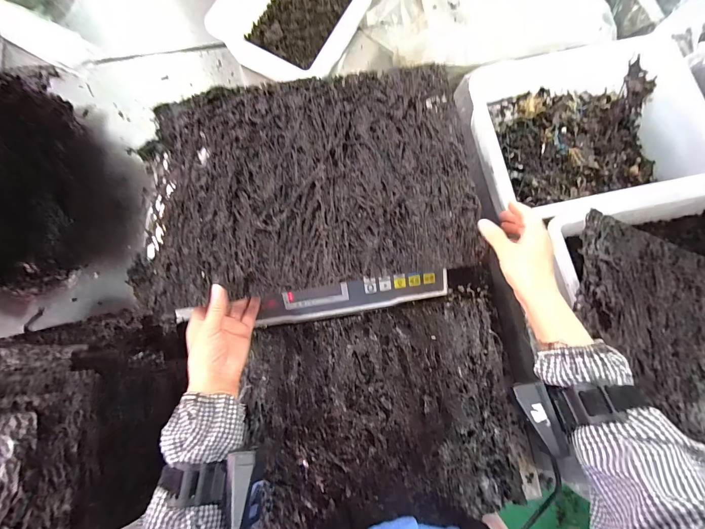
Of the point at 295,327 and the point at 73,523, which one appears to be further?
the point at 295,327

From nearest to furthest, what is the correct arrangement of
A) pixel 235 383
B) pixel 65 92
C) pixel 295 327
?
1. pixel 235 383
2. pixel 295 327
3. pixel 65 92

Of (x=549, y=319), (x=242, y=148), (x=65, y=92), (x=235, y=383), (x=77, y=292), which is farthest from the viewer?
(x=65, y=92)

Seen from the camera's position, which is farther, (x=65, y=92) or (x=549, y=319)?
(x=65, y=92)

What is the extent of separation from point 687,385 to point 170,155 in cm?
77.6

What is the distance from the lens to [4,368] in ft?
1.278

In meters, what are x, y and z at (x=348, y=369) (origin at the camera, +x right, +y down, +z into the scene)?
(-0.007, 0.161, 0.500)

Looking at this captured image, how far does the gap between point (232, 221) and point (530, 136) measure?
54.9 centimetres

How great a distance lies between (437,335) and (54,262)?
773 millimetres

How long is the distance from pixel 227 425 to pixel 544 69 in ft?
2.581

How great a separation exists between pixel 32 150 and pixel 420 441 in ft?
2.943

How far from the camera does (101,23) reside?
0.920 m

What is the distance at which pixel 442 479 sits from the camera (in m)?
0.470

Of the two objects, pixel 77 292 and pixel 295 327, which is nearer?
pixel 295 327

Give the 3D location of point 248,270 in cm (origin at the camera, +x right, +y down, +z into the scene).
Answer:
(-13.4, 0.8, 42.2)

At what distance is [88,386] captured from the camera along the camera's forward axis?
0.366m

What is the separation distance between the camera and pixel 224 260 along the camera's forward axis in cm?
42.6

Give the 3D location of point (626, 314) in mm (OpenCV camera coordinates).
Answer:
(382, 70, 453)

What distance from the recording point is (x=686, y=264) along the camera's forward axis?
0.499m

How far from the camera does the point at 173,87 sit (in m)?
0.787

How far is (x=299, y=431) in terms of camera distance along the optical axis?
478mm

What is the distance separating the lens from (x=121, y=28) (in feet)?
3.143

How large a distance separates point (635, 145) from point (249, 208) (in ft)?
2.362
